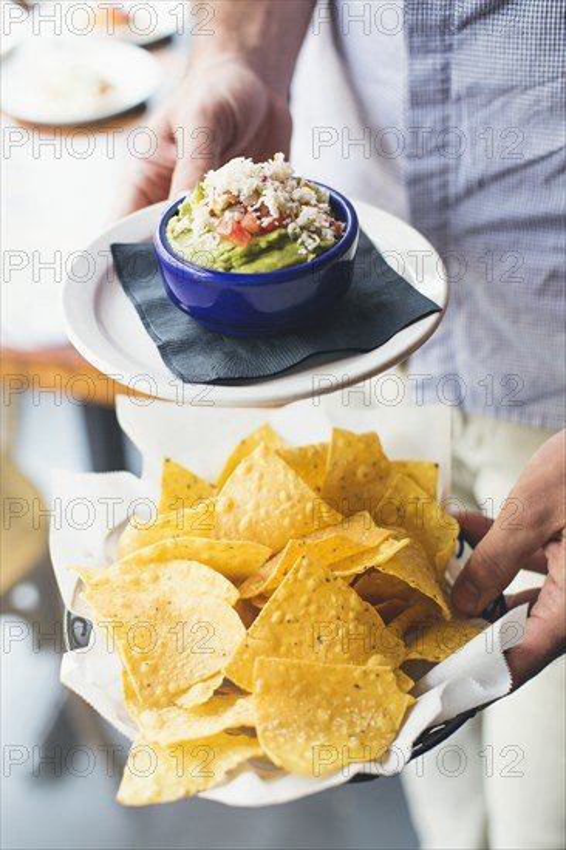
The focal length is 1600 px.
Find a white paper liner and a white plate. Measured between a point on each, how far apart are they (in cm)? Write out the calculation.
White paper liner: at (204, 458), depth ≈ 98.9 cm
White plate: at (141, 356), depth ≈ 86.0 cm
Offset across the image ≈ 6.4 cm
Depth offset = 98.9 − 86.0 = 12.9 cm
Straight-line distance = √(offset across the image² + depth offset²) = √(6.4² + 12.9²) = 14.4 cm
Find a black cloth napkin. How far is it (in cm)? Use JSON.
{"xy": [282, 351], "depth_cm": 85.4}
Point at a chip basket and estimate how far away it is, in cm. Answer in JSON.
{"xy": [422, 744], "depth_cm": 82.0}
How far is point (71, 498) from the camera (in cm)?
95.3
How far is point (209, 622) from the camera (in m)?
0.865
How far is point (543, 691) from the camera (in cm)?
103.0
